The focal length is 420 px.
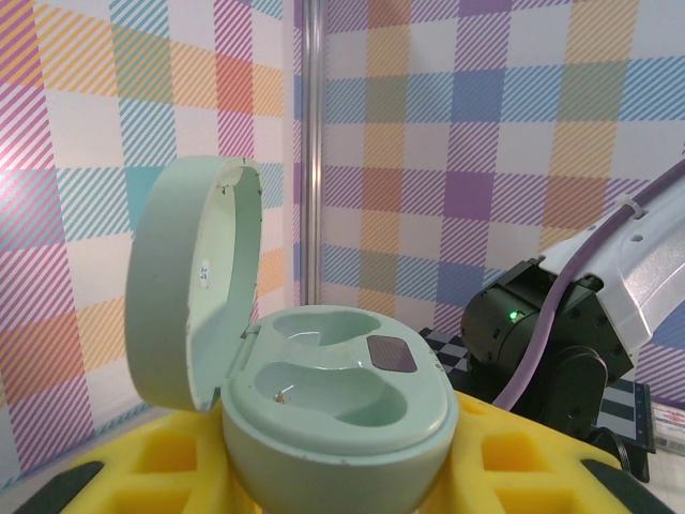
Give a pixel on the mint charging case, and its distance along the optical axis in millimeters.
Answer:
(333, 397), 70 millimeters

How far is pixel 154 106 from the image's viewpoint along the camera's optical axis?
585mm

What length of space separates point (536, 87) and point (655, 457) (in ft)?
1.856

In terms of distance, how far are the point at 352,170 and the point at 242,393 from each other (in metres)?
0.851

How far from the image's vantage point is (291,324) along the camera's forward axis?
92mm

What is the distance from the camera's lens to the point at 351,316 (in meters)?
0.095

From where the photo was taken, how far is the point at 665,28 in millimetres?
600

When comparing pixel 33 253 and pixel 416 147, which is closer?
pixel 33 253

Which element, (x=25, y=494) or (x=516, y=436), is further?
(x=25, y=494)

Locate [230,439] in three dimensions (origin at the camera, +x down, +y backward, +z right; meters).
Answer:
(0.028, -0.065, -0.016)

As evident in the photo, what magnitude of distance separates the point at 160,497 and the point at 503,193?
2.563 feet

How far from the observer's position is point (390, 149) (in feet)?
2.755

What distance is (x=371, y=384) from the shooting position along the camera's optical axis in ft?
0.232

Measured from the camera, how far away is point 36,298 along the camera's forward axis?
0.486m

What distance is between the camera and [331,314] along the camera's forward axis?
0.095 metres

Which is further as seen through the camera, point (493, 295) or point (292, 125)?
point (292, 125)

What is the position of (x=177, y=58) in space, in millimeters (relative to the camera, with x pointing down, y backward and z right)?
(-290, -605, -231)

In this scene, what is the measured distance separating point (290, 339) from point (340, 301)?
0.893m
